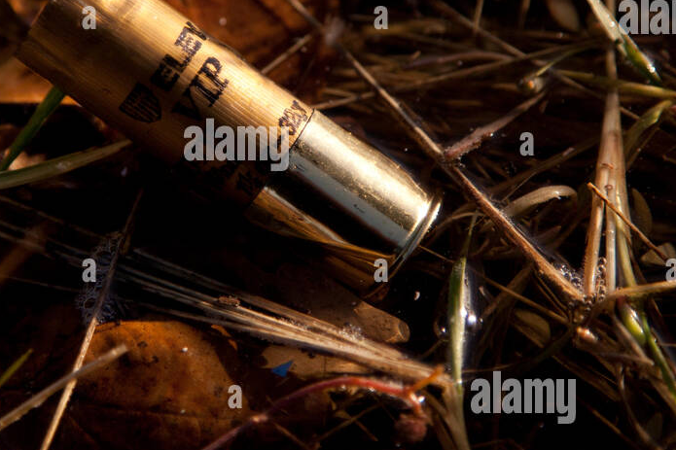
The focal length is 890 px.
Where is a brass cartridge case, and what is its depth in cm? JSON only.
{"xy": [227, 121], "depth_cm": 13.5}
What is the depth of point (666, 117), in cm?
15.1
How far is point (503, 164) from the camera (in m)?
0.15
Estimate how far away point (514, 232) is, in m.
0.14
